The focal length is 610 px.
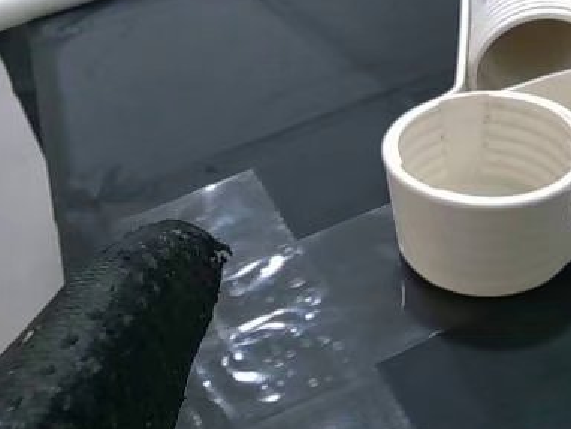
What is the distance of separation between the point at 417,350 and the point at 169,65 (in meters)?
0.238

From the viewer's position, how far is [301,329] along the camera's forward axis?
177 millimetres

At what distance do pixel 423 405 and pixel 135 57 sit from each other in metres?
0.280

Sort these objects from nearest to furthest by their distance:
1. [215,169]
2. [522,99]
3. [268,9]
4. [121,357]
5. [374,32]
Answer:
1. [121,357]
2. [522,99]
3. [215,169]
4. [374,32]
5. [268,9]

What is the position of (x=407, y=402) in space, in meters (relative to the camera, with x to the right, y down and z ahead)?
(0.030, 0.046, 0.151)

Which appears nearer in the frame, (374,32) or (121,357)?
(121,357)

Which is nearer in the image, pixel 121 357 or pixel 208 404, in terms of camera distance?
pixel 121 357

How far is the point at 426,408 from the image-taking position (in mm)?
148

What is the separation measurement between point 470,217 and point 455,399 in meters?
0.045

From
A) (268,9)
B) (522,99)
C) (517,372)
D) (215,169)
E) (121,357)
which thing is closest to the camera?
(121,357)

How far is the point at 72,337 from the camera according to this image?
0.070m

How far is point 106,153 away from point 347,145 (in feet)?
0.362

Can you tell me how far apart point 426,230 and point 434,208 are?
11 millimetres

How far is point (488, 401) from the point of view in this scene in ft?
0.478

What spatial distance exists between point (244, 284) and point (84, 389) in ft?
0.427

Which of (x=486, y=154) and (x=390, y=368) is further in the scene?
(x=486, y=154)

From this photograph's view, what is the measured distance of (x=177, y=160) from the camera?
0.263 metres

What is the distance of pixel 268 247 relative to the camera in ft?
0.679

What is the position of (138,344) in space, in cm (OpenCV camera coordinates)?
(-1.7, 1.5, 7.6)

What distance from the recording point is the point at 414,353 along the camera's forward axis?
161mm

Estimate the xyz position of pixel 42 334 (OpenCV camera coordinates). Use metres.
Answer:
(-0.026, 0.013, 0.071)

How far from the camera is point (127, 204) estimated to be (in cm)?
24.6

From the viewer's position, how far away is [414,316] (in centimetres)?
17.1
